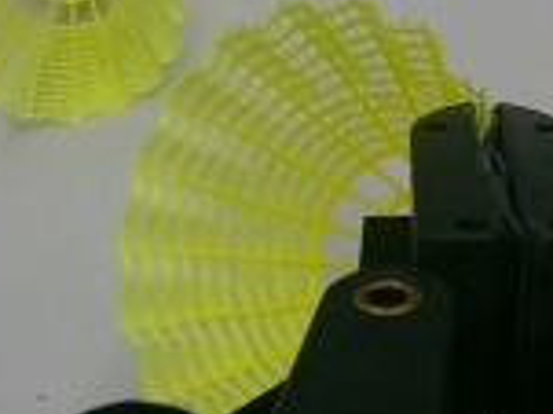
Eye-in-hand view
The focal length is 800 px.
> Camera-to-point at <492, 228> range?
3.3 inches
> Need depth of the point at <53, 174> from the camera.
9.0 inches
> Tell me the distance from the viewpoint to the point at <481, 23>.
9.1 inches
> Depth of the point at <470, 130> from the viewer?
4.4 inches
